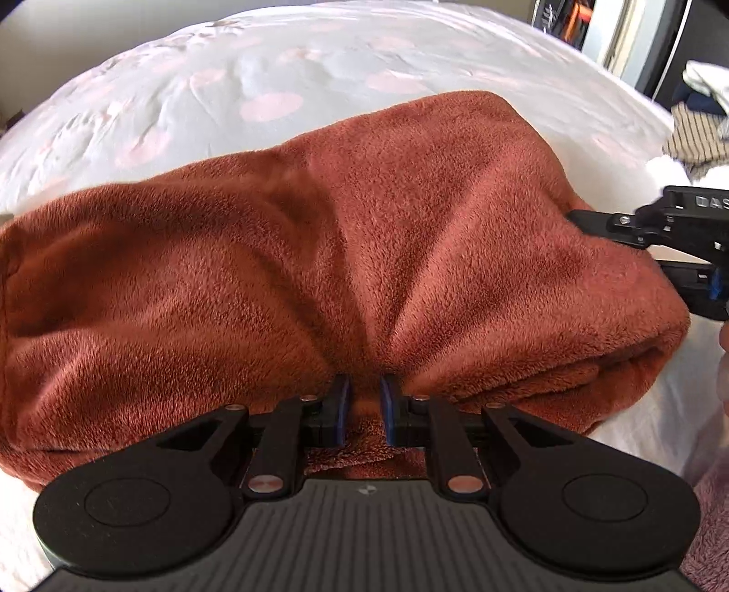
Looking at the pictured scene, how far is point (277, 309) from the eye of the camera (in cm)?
13.5

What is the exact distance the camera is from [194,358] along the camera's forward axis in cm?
11.5

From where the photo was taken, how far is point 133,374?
4.24 inches

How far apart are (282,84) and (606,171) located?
0.397 meters

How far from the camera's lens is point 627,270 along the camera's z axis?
14.1 cm

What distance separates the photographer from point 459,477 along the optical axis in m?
0.062

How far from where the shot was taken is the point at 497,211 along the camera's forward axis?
0.149 metres

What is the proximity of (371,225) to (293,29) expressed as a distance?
24.56 inches

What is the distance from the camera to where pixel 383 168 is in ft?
0.577

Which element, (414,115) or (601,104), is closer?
(414,115)

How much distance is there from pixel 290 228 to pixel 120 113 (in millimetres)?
447

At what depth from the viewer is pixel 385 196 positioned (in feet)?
0.545

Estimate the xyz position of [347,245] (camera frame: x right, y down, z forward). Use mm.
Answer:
(-8, -28, 158)

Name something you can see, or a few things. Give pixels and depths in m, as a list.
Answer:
- fleece (319, 255): 0.156 m
- bed (228, 82): 0.361 m

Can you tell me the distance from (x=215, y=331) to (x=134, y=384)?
0.041m

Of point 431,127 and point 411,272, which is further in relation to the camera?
point 431,127

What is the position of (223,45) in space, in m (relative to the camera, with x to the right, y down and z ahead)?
(-0.274, -0.500, 0.471)

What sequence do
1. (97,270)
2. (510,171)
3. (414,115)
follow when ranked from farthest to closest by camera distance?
(414,115)
(510,171)
(97,270)
